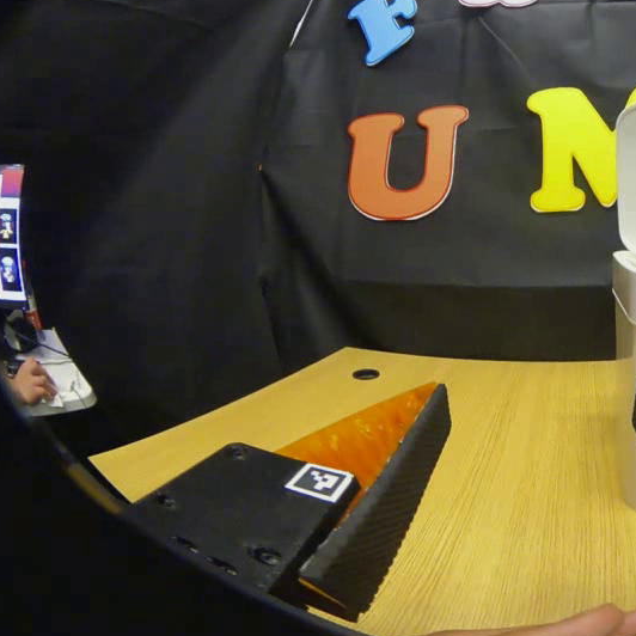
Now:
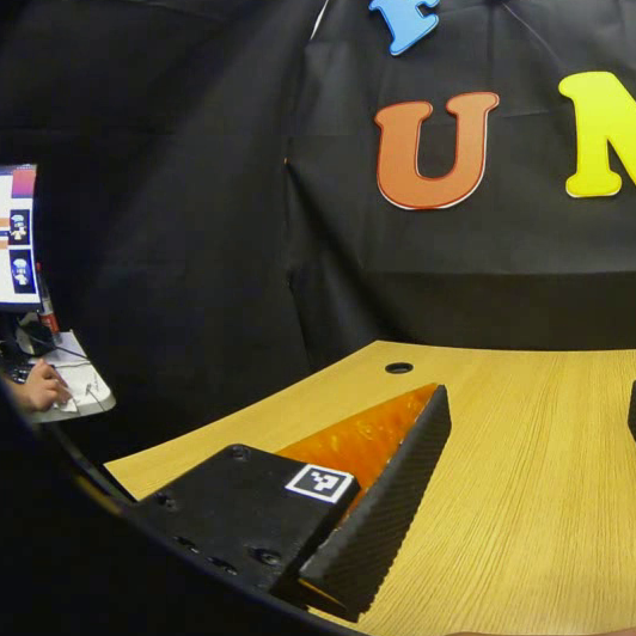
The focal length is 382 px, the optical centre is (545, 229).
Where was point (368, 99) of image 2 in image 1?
[342, 109]
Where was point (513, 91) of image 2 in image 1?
[483, 105]
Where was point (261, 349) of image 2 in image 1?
[235, 353]
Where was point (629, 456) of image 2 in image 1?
[580, 463]
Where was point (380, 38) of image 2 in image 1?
[357, 48]
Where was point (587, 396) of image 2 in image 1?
[545, 405]
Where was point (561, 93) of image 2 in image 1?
[529, 109]
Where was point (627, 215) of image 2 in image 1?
[589, 231]
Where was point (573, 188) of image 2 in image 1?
[537, 203]
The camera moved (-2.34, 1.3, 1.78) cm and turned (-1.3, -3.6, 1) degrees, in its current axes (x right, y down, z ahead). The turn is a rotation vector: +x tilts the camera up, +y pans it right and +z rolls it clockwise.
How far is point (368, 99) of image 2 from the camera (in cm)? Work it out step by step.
In image 1: (342, 109)
Lens distortion: too large to triangulate
Depth: about 79.8 cm
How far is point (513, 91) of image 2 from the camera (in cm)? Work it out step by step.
In image 1: (483, 105)
Lens distortion: too large to triangulate
Depth: about 77.7 cm
